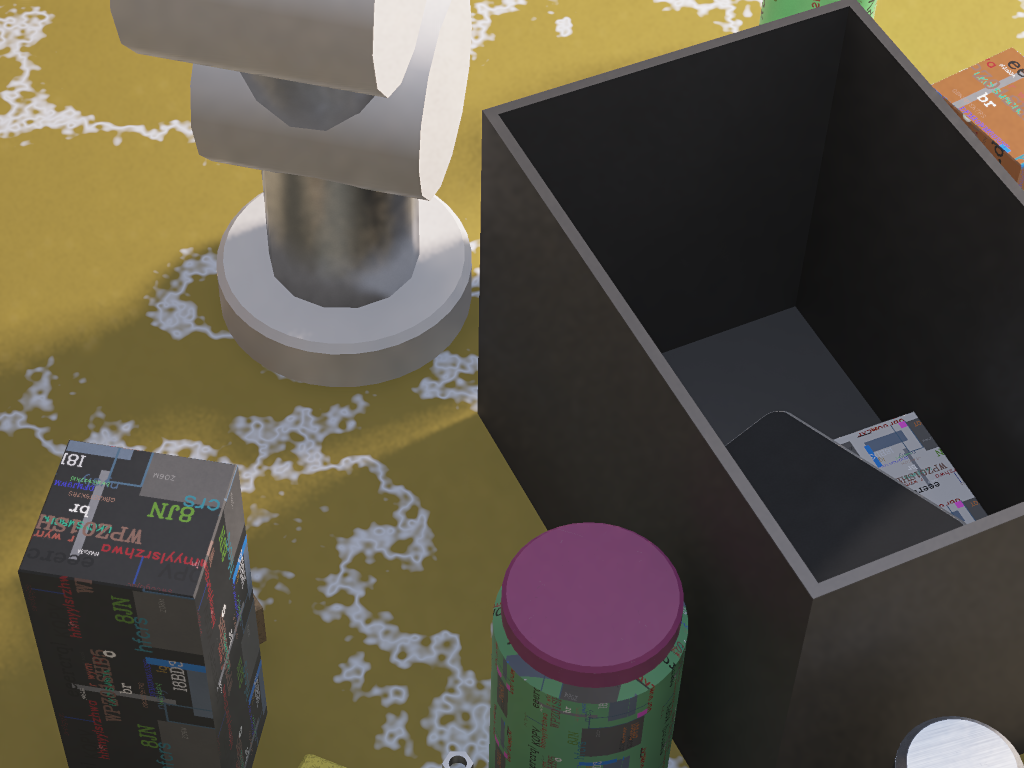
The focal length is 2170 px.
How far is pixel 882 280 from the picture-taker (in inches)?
44.00

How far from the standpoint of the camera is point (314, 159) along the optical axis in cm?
107.3

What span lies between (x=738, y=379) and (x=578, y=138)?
209 mm

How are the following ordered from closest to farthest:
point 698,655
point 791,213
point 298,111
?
point 698,655 → point 298,111 → point 791,213

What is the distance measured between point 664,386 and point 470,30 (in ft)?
0.980

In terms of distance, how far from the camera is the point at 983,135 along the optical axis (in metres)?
1.290

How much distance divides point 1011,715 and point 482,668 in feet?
0.832

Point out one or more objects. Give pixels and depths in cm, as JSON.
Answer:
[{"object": "jar", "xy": [586, 652], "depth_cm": 89.3}]

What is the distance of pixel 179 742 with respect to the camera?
0.945 meters

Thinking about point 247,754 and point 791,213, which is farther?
point 791,213

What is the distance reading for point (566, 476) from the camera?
106.4 centimetres

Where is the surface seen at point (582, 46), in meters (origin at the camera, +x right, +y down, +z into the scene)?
(0.044, -0.212, 1.367)

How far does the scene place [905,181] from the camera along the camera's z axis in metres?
1.063

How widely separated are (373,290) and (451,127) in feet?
0.338

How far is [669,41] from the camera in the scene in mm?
1372

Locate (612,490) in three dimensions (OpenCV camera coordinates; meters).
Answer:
(0.047, 0.049, 1.007)

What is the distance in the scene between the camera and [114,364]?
1189mm

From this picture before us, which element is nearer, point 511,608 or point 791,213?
point 511,608
